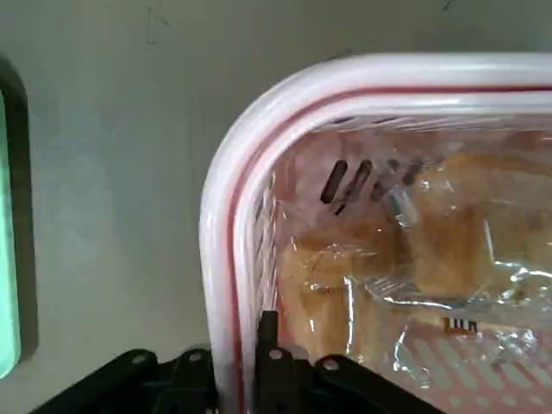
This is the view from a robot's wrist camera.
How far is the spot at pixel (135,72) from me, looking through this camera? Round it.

In camera coordinates, the spot at pixel (135,72) has a depth of 23 cm.

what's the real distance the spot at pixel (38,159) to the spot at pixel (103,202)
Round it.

The actual distance between the spot at pixel (38,159) and the spot at pixel (103,202) is close to 5 cm.

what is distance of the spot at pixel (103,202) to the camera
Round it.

The depth at the spot at pixel (103,202) is 25 cm.

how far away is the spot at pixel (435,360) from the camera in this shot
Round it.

The spot at pixel (435,360) sits 23 cm from the camera.

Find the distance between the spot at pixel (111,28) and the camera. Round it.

The range from the camera to the spot at pixel (111,28) is 22 cm.

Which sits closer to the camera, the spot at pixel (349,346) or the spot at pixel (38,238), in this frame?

Comparing the spot at pixel (349,346) with the spot at pixel (38,238), the nearer to the camera is the spot at pixel (349,346).

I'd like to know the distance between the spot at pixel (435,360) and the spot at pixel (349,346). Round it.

Straight-line distance, the spot at pixel (435,360) to the spot at pixel (349,346): 8 cm.

